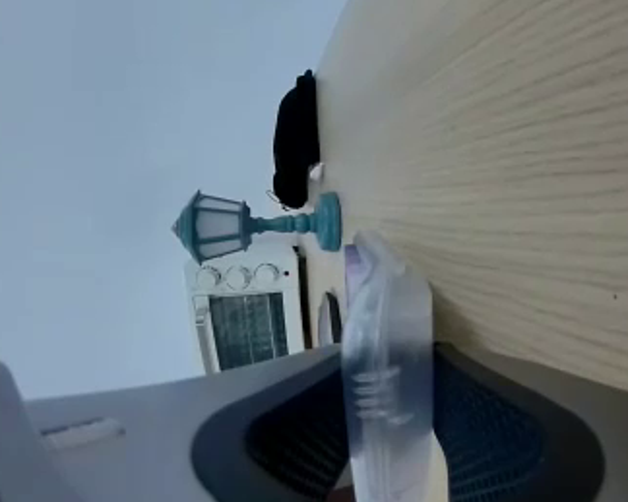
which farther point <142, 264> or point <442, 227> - Point <142, 264>.
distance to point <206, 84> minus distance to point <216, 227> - 49 centimetres.
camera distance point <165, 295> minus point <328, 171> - 50 centimetres.
